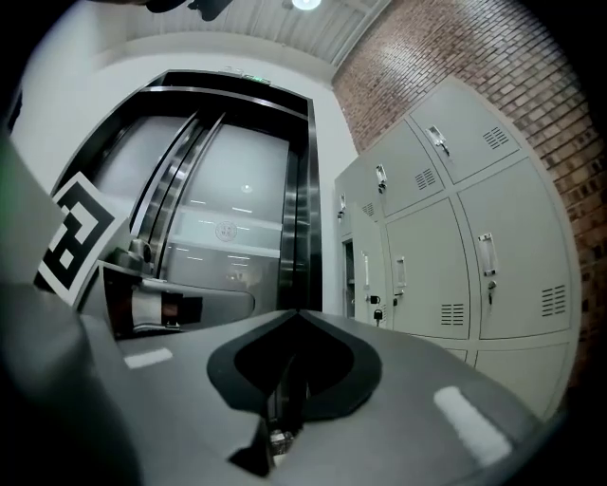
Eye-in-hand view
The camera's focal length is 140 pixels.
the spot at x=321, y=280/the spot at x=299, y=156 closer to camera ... the spot at x=321, y=280
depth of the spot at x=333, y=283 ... 0.760 metres
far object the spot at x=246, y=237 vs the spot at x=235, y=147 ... the spot at x=235, y=147
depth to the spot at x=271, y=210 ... 0.984 metres
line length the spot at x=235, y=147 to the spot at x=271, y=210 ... 0.650 metres
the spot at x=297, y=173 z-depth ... 1.166 metres
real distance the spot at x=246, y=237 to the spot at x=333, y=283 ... 0.586 metres
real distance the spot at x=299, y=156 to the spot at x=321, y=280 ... 1.123 metres
